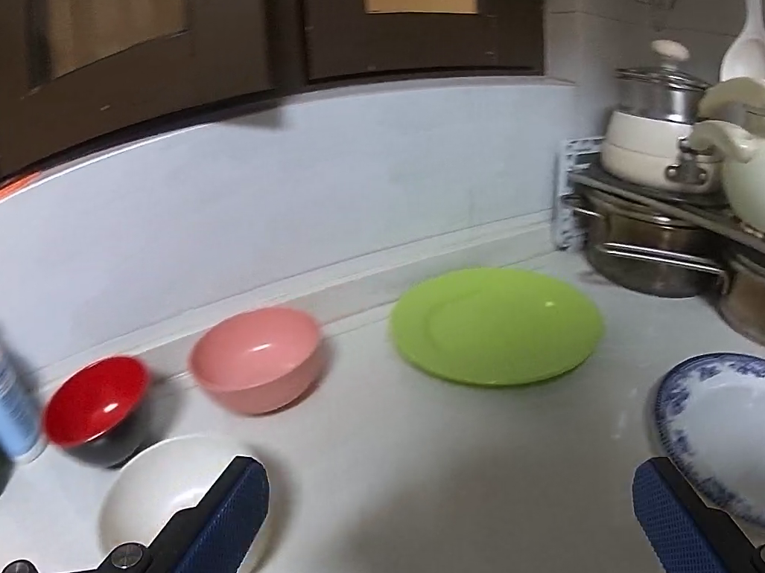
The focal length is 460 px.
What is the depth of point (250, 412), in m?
0.366
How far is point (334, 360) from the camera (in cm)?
45.2
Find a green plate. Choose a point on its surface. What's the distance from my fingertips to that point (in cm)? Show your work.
Where the fingertips would meet: at (449, 450), depth: about 13.1 cm
Green plate: at (497, 324), depth: about 49.1 cm
Ahead = object depth - fingertip depth = 49.1 - 13.1 = 36.0 cm
Right of the fingertips: about 5.1 cm
Down from the fingertips: about -4.2 cm
Total distance = sqrt(ahead^2 + right^2 + down^2) = sqrt(36.0^2 + 5.1^2 + (-4.2)^2) = 36.6 cm
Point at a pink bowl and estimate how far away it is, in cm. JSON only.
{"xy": [254, 359], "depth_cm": 42.6}
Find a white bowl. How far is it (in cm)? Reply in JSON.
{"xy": [157, 495], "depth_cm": 27.2}
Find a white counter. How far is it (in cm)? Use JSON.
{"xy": [456, 570], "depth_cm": 26.0}
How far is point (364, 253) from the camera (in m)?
0.515
